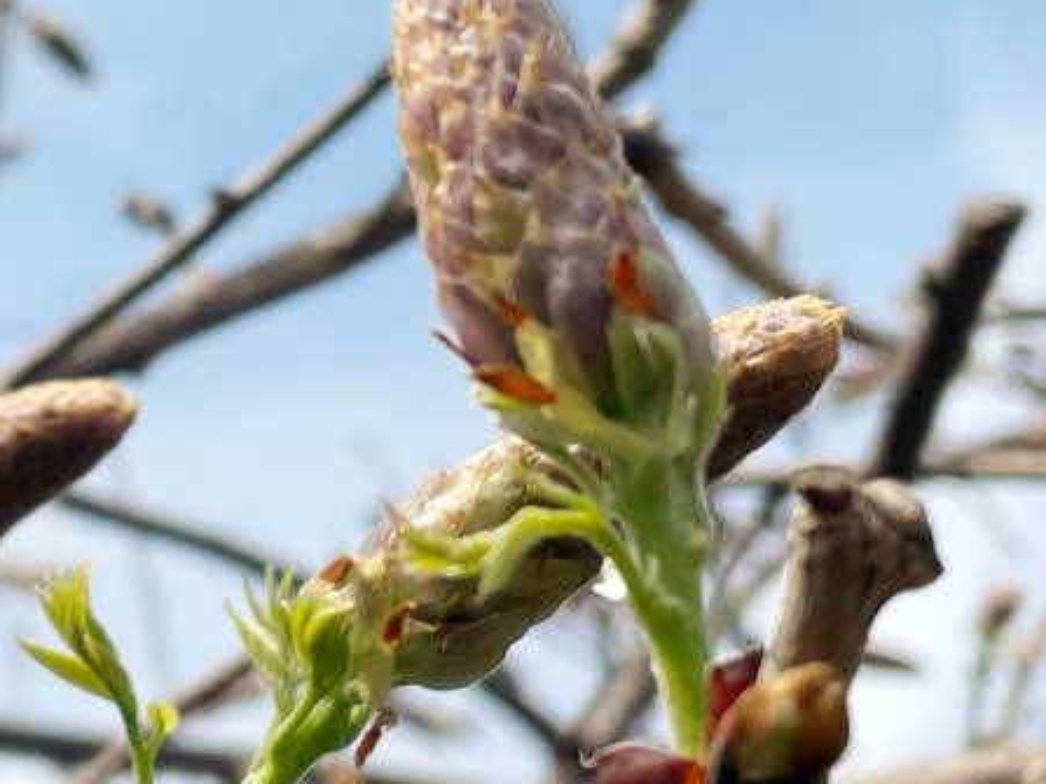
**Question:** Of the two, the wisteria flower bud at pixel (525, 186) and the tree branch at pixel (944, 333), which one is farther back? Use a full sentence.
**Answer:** Between the wisteria flower bud at pixel (525, 186) and the tree branch at pixel (944, 333), the more distant from the lens is the tree branch.

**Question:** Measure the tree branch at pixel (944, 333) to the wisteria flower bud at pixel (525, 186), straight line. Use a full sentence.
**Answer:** The Euclidean distance from the tree branch at pixel (944, 333) to the wisteria flower bud at pixel (525, 186) measures 16.7 cm.

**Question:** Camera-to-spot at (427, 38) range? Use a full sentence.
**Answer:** Measured from the camera, the spot at (427, 38) is 22.2 cm away.

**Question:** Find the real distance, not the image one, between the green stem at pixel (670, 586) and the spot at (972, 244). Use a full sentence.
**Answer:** The distance separating the green stem at pixel (670, 586) and the spot at (972, 244) is roughly 14.8 cm.

